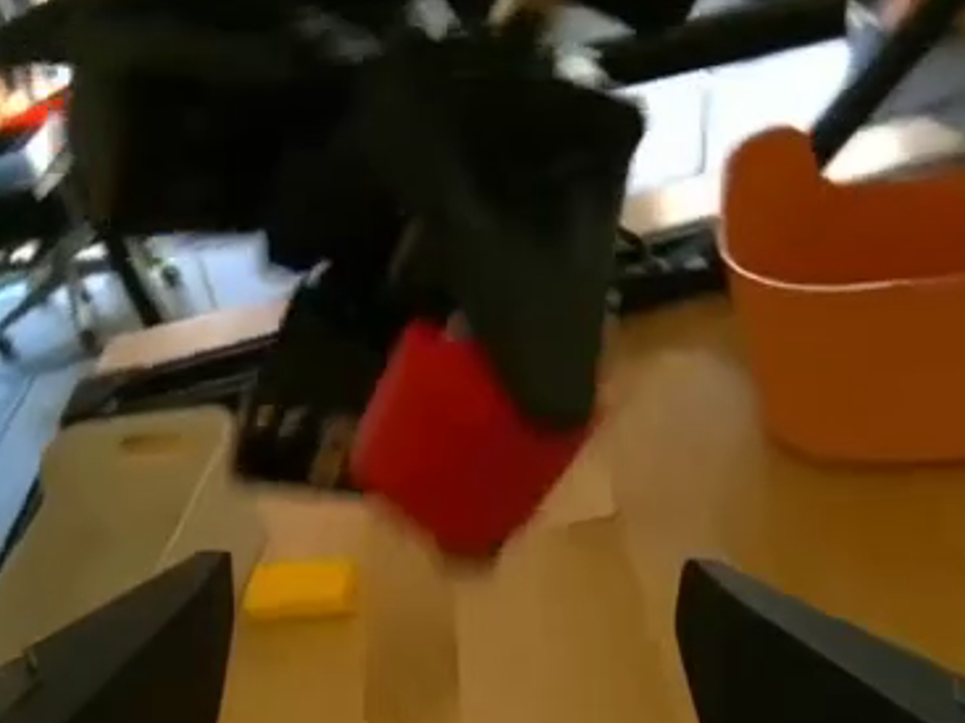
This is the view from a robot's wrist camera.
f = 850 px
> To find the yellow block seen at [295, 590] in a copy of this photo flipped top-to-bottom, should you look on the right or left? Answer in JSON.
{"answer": "left"}
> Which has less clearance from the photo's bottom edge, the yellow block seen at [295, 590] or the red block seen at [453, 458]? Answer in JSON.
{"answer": "the yellow block"}
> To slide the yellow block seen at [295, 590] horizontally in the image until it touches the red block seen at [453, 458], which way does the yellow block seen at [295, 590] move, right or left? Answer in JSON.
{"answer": "right"}
